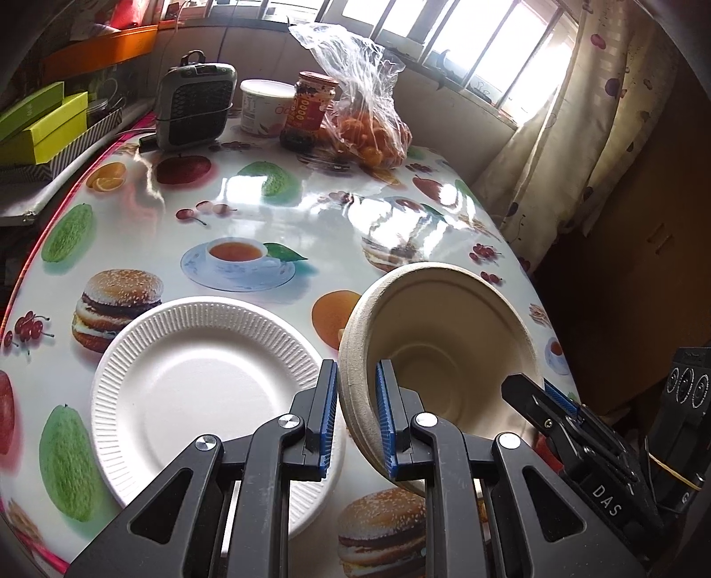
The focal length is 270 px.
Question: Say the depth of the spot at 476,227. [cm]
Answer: Roughly 46.0 cm

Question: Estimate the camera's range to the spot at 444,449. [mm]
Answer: Roughly 64 mm

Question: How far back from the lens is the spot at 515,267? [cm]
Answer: Roughly 42.8 cm

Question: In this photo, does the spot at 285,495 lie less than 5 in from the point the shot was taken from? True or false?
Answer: True

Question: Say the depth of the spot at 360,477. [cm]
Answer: Roughly 17.0 cm

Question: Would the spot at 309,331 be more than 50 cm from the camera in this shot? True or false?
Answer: False

